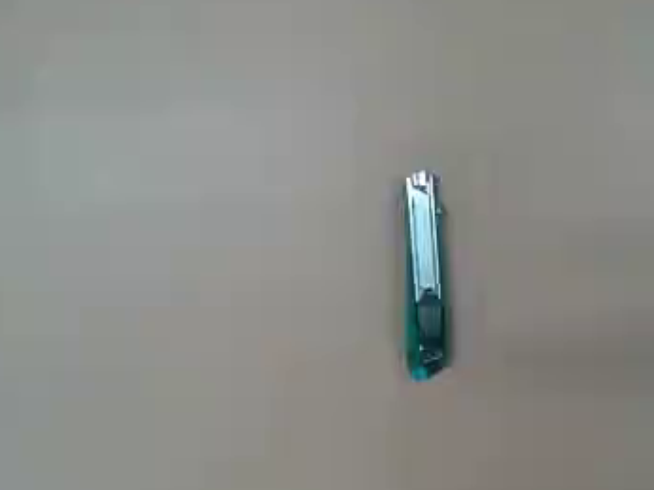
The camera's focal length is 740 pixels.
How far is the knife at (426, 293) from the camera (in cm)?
61.5
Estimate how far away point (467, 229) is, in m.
0.610
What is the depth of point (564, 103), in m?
0.589
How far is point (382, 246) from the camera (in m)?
0.615
